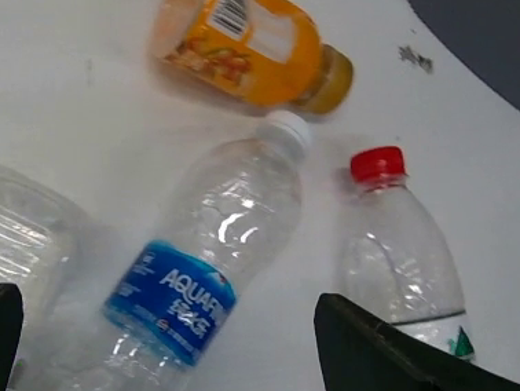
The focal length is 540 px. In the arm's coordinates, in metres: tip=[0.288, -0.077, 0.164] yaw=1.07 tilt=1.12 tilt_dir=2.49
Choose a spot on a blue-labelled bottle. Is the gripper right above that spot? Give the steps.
Blue-labelled bottle: at (187, 303)
Going straight down, the gripper lands at: (92, 328)
Error right in the picture ≈ 0.035 m
Error up in the picture ≈ 0.009 m
Picture right, in the arm's axes = (cos(yaw), sin(yaw)) = (cos(1.07), sin(1.07)) = (0.480, 0.877)
Picture up, in the arm's axes = (-sin(yaw), cos(yaw)) = (-0.877, 0.480)
Move = error right * picture right + error up * picture up = 0.035 * (0.480, 0.877) + 0.009 * (-0.877, 0.480) = (0.009, 0.035) m
Goal = tip + move = (0.288, -0.077) + (0.009, 0.035) = (0.297, -0.042) m
Length of the move = sqrt(0.009^2 + 0.035^2) = 0.036 m
Lined up (within 0.02 m)? 0.036 >= 0.02, so no
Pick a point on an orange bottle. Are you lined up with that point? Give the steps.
Orange bottle: at (251, 35)
Going straight down, the gripper lands at: (92, 328)
Error right in the picture ≈ 0.065 m
Error up in the picture ≈ 0.144 m
Picture right, in the arm's axes = (cos(yaw), sin(yaw)) = (cos(1.07), sin(1.07)) = (0.480, 0.877)
Picture up, in the arm's axes = (-sin(yaw), cos(yaw)) = (-0.877, 0.480)
Move = error right * picture right + error up * picture up = 0.065 * (0.480, 0.877) + 0.144 * (-0.877, 0.480) = (-0.095, 0.126) m
Goal = tip + move = (0.288, -0.077) + (-0.095, 0.126) = (0.193, 0.049) m
Length of the move = sqrt((-0.095)^2 + 0.126^2) = 0.158 m
Lined up (within 0.02 m)? 0.158 >= 0.02, so no
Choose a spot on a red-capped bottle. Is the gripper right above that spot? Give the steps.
Red-capped bottle: at (394, 248)
Going straight down, the gripper lands at: (92, 328)
Error right in the picture ≈ 0.175 m
Error up in the picture ≈ 0.049 m
Picture right, in the arm's axes = (cos(yaw), sin(yaw)) = (cos(1.07), sin(1.07)) = (0.480, 0.877)
Picture up, in the arm's axes = (-sin(yaw), cos(yaw)) = (-0.877, 0.480)
Move = error right * picture right + error up * picture up = 0.175 * (0.480, 0.877) + 0.049 * (-0.877, 0.480) = (0.041, 0.177) m
Goal = tip + move = (0.288, -0.077) + (0.041, 0.177) = (0.329, 0.100) m
Length of the move = sqrt(0.041^2 + 0.177^2) = 0.182 m
Lined up (within 0.02 m)? 0.182 >= 0.02, so no
